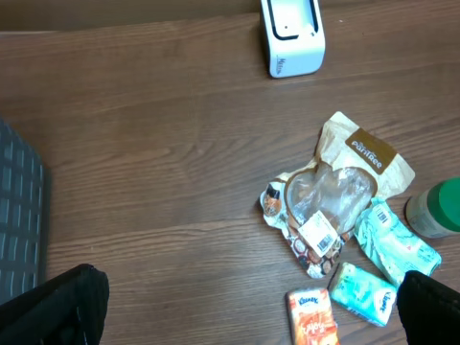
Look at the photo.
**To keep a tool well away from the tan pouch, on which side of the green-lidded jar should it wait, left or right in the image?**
right

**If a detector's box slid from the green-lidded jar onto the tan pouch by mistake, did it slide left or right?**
left

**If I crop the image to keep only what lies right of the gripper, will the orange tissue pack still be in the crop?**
yes

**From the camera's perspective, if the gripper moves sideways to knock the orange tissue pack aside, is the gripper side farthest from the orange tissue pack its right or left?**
left

